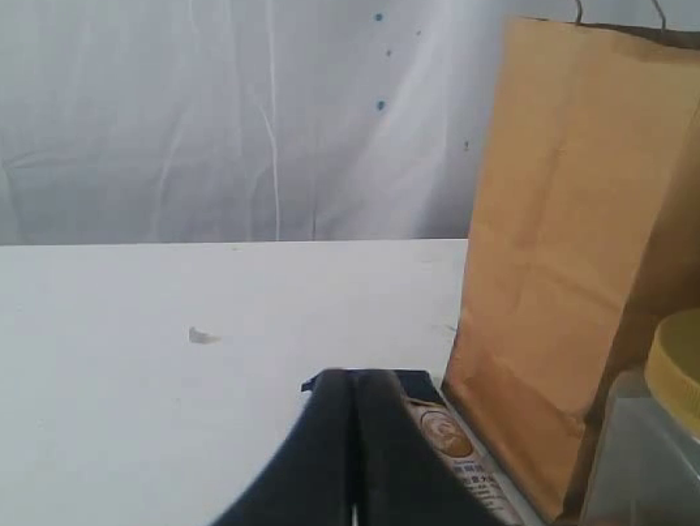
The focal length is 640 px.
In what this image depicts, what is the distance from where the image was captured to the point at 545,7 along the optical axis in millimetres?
737

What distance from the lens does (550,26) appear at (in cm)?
30.9

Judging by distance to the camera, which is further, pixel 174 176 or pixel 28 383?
pixel 174 176

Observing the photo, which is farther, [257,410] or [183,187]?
[183,187]

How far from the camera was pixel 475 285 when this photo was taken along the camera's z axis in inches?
15.86

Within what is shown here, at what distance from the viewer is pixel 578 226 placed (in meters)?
0.310

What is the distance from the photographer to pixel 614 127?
282 mm

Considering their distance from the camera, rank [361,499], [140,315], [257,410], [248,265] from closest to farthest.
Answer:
[361,499]
[257,410]
[140,315]
[248,265]

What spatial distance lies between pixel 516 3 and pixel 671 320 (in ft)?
1.821

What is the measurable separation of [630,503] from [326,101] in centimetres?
55.9

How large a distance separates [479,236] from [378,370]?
0.487 ft

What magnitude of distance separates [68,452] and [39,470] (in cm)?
1.9

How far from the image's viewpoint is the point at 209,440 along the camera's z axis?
400 millimetres

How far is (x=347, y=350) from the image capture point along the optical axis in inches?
20.39

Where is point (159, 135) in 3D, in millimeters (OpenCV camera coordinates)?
(-215, -145, 723)

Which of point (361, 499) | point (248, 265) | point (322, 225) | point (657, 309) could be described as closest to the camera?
point (361, 499)

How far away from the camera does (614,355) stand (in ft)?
0.990

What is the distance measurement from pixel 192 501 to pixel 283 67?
1.659ft

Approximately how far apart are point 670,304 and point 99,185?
62.4 centimetres

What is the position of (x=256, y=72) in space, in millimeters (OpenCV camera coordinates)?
(-105, -214, 715)

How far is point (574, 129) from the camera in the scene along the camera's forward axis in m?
0.303

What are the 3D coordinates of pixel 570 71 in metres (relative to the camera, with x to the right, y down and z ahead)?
(0.103, -0.090, 0.301)

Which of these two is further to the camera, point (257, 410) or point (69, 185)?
point (69, 185)
